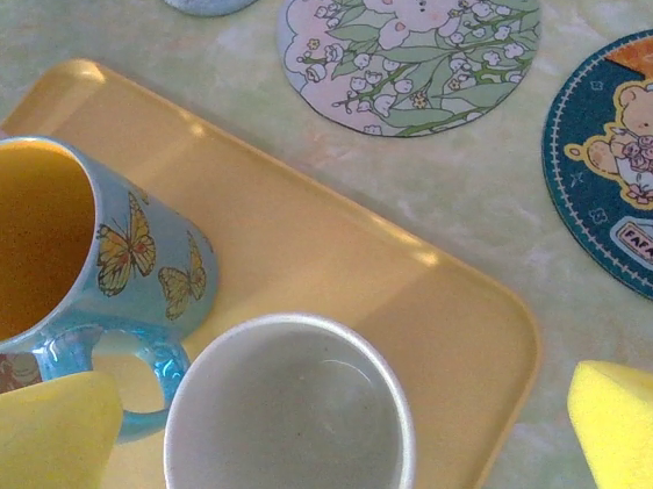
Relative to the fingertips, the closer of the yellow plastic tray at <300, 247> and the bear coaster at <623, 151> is the yellow plastic tray.
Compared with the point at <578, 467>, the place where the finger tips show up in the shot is higher.
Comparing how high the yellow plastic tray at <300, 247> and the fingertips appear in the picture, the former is higher.
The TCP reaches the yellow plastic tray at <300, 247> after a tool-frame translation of 0.023 m left, 0.061 m down and 0.167 m forward.
